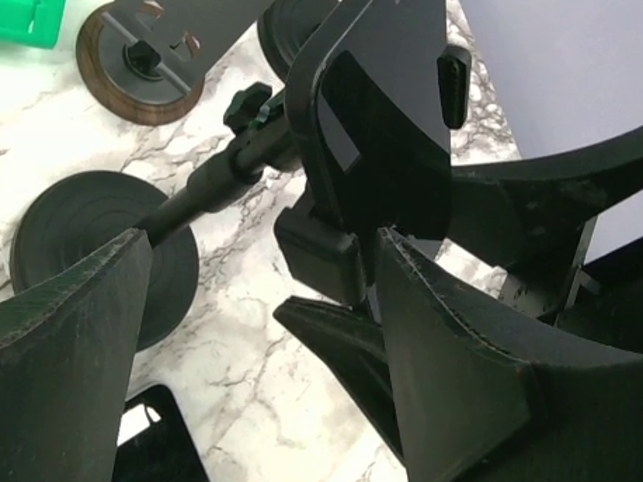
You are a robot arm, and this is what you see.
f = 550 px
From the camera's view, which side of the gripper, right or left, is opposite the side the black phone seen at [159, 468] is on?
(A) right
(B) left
(A)
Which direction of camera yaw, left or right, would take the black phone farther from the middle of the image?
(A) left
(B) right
(B)
